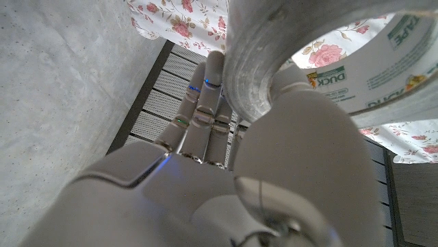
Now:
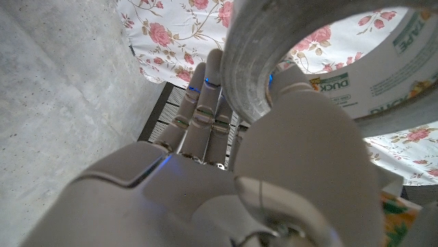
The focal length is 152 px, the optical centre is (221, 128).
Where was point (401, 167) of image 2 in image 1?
[398, 144]
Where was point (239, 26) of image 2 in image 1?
moved
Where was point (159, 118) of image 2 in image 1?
[155, 85]
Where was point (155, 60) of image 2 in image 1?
[148, 7]
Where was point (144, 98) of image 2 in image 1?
[137, 61]
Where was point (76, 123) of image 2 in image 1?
[61, 75]
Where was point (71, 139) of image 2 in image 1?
[56, 93]
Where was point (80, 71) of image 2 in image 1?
[60, 11]
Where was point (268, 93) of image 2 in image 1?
moved
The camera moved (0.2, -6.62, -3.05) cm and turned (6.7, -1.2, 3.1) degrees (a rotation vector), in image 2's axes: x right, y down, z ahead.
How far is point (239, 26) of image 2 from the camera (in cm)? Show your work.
Same point in image 1: it moved, so can't triangulate
Estimated depth ≈ 6.3 cm
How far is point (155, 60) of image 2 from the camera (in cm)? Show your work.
Same point in image 1: (148, 7)
Lens distortion: small, but non-square pixels can throw off triangulation
Estimated depth ≈ 65.3 cm
